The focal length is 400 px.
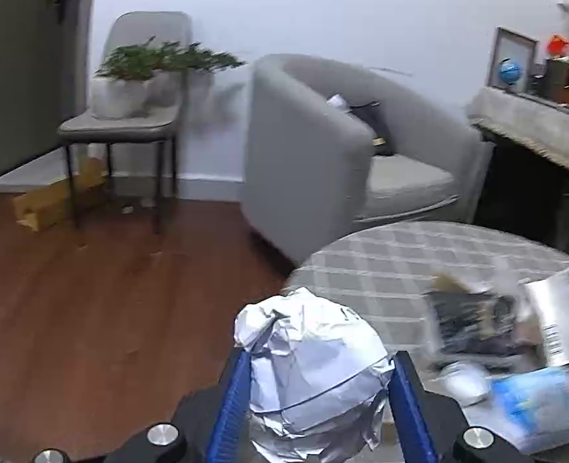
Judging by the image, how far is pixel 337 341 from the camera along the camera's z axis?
0.107 meters

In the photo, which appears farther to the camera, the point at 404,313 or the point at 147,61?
the point at 147,61

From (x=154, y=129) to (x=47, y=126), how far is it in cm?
164.1

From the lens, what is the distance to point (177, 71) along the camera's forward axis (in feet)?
4.603

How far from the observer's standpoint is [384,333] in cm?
28.0

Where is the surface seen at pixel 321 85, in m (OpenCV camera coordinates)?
(0.132, -0.550, 1.429)

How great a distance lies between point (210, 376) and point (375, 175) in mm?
731

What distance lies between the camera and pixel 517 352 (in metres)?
0.239

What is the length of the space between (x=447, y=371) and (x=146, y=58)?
1.258 m

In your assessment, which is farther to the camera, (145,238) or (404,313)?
(145,238)

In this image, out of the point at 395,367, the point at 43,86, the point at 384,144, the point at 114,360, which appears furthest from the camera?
the point at 43,86

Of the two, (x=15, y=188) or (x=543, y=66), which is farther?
(x=15, y=188)

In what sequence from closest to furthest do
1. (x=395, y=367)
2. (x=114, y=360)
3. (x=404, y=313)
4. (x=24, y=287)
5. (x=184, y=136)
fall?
(x=395, y=367)
(x=404, y=313)
(x=114, y=360)
(x=24, y=287)
(x=184, y=136)

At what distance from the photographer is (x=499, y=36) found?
4.835 feet

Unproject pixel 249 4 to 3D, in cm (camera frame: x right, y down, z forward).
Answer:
(-15.6, -91.5, 142.7)

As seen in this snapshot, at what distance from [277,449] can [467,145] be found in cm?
136.1

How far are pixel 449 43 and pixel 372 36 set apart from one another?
35.4cm

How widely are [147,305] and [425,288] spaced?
3.002ft

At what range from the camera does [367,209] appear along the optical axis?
40.85 inches

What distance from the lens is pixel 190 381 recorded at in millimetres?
854

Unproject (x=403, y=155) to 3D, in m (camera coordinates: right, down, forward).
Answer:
(0.439, -0.286, 1.424)

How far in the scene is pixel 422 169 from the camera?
1304 mm

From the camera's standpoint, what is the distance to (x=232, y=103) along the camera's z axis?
161.9 centimetres
